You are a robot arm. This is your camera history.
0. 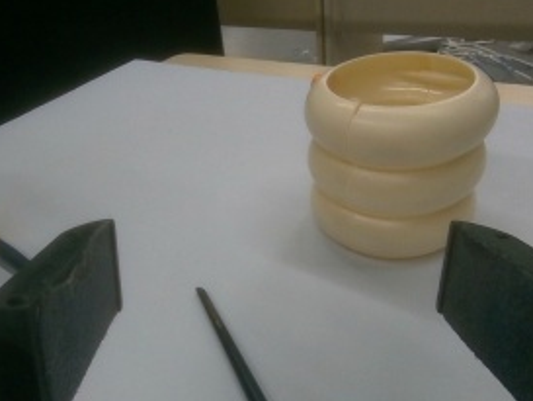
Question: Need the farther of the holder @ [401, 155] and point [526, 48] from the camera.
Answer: point [526, 48]

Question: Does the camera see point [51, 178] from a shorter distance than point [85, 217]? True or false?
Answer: false

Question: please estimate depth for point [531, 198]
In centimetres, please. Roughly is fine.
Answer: 30

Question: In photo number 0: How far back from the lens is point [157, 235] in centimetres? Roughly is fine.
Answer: 31

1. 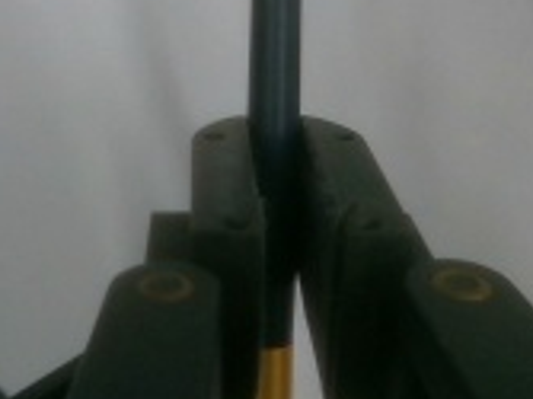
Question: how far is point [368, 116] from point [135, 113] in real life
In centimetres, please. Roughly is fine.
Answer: 5

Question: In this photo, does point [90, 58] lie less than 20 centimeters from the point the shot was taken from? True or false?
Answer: true

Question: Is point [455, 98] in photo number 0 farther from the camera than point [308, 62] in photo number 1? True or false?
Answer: true

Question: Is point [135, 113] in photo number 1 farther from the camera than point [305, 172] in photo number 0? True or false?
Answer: false

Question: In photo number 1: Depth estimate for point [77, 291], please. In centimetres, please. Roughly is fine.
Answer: 15

